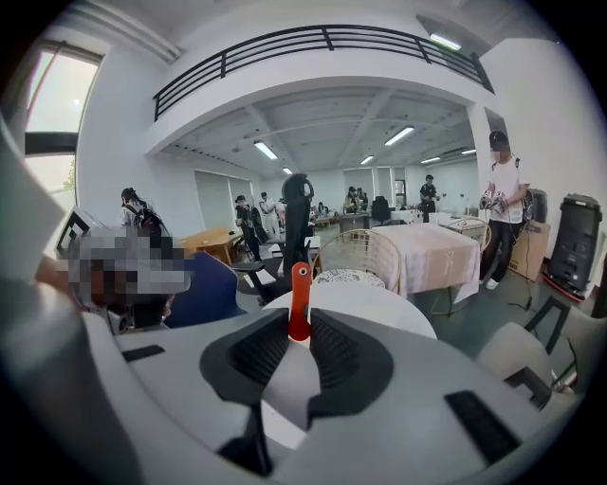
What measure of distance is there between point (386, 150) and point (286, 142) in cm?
347.0

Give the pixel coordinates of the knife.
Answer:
[300, 289]

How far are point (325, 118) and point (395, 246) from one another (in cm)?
298.2

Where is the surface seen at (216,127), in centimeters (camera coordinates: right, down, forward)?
(-158.4, -207.8, 199.7)

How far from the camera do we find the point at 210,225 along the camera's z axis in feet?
10.86

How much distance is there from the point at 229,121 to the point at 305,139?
79.19 inches

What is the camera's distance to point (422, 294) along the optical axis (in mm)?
734

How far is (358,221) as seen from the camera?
3858 millimetres

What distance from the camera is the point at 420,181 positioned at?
443.5 cm

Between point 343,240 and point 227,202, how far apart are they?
363.1 cm

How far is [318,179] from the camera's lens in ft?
16.34

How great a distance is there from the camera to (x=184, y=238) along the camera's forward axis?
2.49m

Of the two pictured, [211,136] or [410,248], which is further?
[211,136]

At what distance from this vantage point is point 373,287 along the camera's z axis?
1.490 feet

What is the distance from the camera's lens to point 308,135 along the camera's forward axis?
3.10m

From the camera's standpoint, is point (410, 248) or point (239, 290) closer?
point (410, 248)

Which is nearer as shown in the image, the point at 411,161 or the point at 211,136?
the point at 211,136

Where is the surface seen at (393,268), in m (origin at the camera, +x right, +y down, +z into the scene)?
(0.545, 0.174, 0.770)
